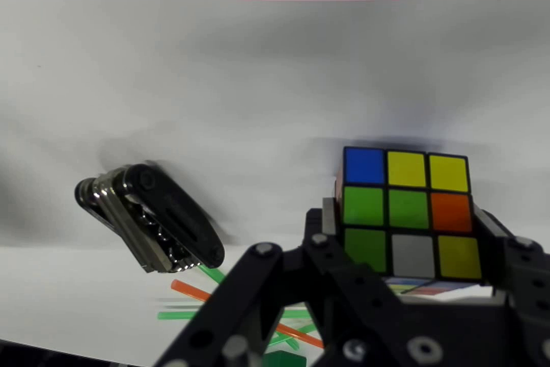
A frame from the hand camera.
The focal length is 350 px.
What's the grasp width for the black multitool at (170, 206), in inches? The black multitool at (170, 206) measures 1.8 inches across.
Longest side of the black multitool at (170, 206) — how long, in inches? Along its longest axis, the black multitool at (170, 206) measures 3.2 inches.
